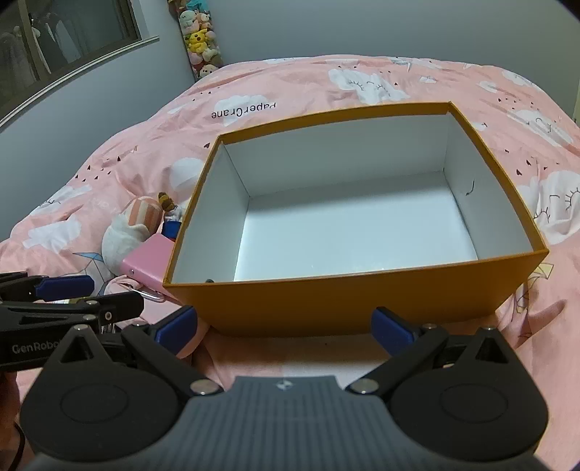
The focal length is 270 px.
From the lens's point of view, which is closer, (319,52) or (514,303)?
(514,303)

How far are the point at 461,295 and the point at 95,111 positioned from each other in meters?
1.89

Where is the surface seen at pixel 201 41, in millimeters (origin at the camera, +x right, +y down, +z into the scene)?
(-681, -1647, 1683)

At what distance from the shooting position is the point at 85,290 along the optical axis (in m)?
0.19

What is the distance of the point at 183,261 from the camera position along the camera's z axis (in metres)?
0.23

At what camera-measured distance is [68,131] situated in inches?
42.97

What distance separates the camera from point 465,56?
128.8cm

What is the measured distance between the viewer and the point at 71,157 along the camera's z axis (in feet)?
3.80

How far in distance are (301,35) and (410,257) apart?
82.19 inches

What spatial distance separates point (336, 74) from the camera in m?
0.68

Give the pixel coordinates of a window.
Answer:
(65, 47)

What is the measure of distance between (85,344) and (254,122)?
1.971ft

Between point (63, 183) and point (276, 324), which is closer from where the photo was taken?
point (276, 324)

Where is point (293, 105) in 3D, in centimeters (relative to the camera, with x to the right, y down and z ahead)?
(2.0, -34.2, 60.9)

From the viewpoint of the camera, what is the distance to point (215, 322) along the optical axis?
247mm

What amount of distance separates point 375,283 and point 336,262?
13.2 centimetres

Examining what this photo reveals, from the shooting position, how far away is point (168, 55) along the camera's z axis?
5.349ft

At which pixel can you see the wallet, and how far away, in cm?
[147, 265], 28.0 cm

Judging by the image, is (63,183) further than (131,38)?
No
